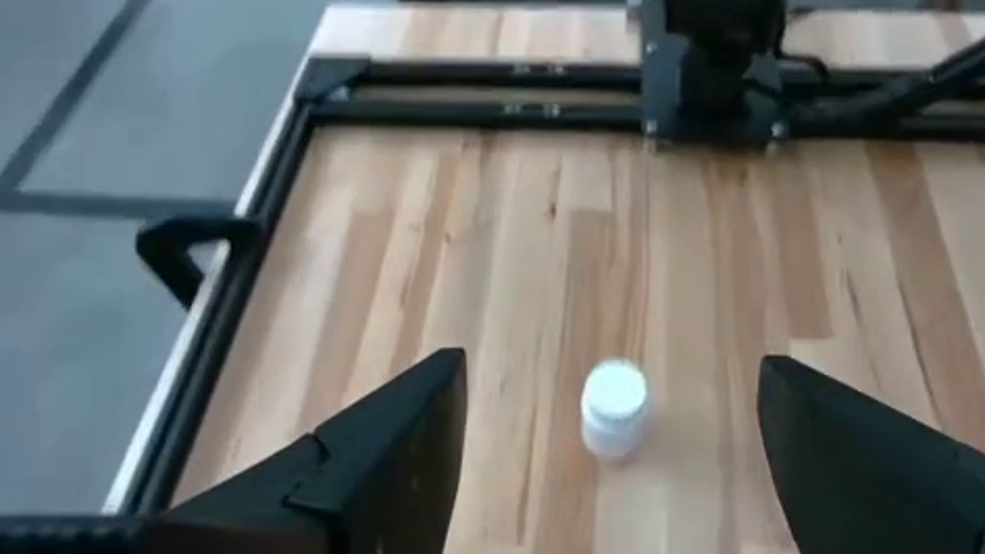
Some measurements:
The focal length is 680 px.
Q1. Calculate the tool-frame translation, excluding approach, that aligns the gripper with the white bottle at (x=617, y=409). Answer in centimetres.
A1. Move the gripper 2.0 cm to the right and 14.9 cm down.

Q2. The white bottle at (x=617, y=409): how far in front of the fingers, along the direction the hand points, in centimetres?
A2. About 23.9 cm, forward only.

